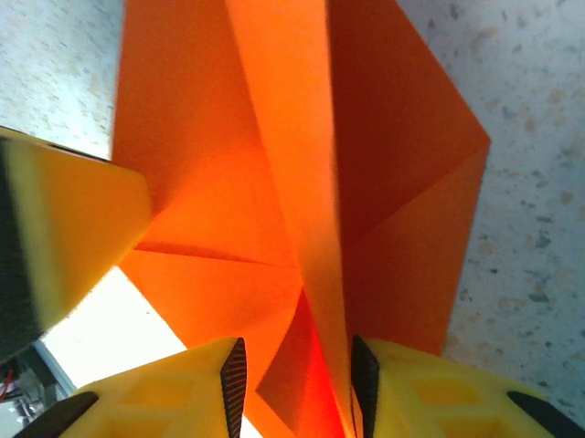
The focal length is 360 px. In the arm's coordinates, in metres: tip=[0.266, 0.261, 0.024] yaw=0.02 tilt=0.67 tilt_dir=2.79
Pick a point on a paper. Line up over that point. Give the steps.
Paper: pixel (228, 136)
Going straight down, the gripper lands at: (333, 327)
Offset right in the image ≈ -0.026 m
Offset up in the image ≈ 0.057 m
Image right, in the arm's axes = (cos(yaw), sin(yaw)) = (cos(0.02), sin(0.02)) = (1.000, 0.020)
Image up, in the arm's axes = (-sin(yaw), cos(yaw)) = (-0.020, 1.000)
Move = offset right × image right + offset up × image up = -0.026 × (1.000, 0.020) + 0.057 × (-0.020, 1.000) = (-0.027, 0.056) m
Goal = tip + move = (0.266, 0.261) + (-0.027, 0.056) = (0.239, 0.317) m
Length of the move = √((-0.027)² + 0.056²) = 0.062 m
Lined up to begin with (within 0.02 m)? 0.062 ≥ 0.02, so no
